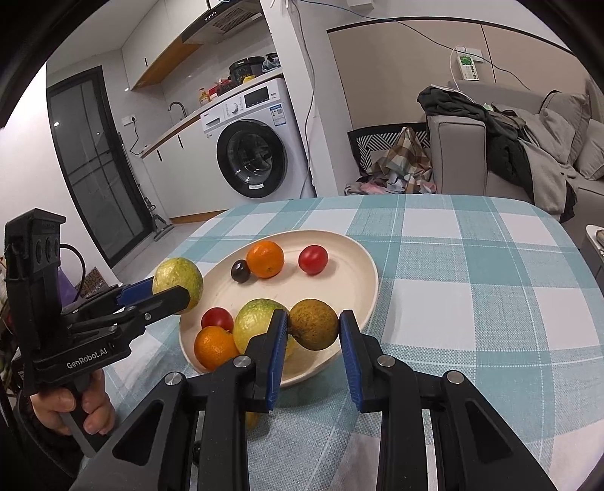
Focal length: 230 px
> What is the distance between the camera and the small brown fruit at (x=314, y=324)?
4.5 in
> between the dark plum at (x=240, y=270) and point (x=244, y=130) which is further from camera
point (x=244, y=130)
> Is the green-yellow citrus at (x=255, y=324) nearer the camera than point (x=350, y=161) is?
yes
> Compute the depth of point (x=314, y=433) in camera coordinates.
4.8 in
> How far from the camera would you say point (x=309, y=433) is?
4.8 in
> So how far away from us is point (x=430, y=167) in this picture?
48.1 in
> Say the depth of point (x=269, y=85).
34.7 in
